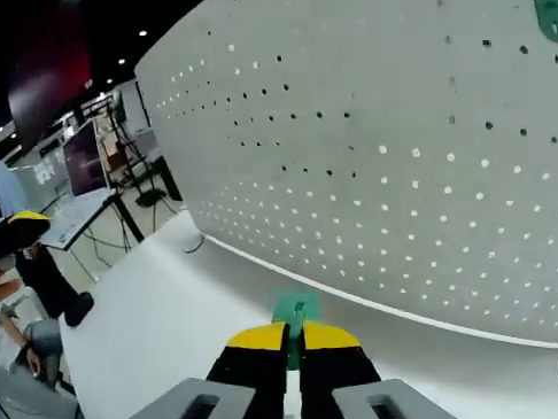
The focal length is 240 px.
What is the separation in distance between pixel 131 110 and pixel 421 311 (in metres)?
6.826

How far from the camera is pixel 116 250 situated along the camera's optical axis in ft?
6.375

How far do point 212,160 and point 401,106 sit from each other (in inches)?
9.73

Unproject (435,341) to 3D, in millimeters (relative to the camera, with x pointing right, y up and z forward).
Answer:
(176, -152, 203)

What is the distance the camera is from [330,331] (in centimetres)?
9.4

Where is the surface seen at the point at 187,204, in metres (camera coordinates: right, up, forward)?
(-0.185, 0.009, 0.469)

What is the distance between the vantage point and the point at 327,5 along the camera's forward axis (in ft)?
0.391

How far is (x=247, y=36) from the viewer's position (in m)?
0.172

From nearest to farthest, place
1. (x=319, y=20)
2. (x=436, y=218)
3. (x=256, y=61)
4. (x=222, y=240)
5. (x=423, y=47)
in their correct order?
(x=423, y=47) → (x=319, y=20) → (x=436, y=218) → (x=256, y=61) → (x=222, y=240)

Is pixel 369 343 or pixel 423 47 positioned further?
pixel 369 343

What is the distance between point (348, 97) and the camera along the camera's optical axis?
15.6 cm

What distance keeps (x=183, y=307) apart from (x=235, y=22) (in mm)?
391

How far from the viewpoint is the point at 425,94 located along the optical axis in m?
0.120

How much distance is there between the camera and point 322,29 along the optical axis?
13.4 centimetres

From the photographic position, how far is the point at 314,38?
0.467ft

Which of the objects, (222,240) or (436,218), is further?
(222,240)

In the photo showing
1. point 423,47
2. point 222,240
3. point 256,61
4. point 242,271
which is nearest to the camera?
point 423,47

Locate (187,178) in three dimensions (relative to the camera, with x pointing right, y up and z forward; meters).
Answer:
(-0.159, 0.054, 0.400)

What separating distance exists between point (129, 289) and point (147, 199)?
2865mm

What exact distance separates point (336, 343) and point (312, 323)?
2.5 cm

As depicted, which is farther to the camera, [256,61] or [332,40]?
[256,61]

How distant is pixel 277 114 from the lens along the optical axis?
206 millimetres

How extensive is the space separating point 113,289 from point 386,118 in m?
0.570
